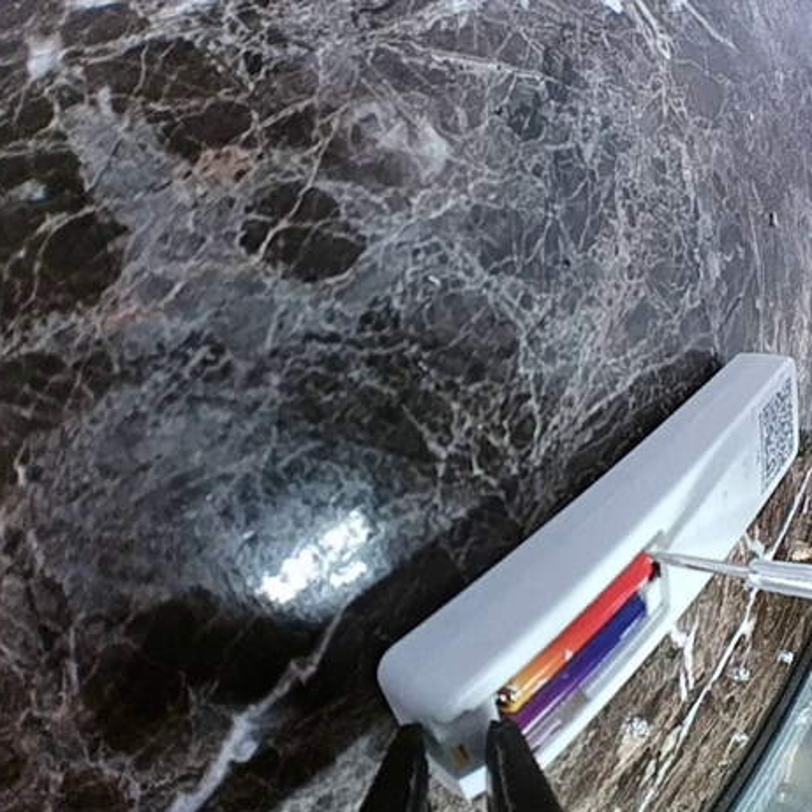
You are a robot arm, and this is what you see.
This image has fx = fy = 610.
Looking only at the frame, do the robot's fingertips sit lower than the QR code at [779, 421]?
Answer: yes
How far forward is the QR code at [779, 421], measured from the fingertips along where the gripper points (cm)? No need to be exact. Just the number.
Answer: 8
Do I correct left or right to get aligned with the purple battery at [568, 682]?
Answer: right
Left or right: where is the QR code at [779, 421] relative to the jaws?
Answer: right
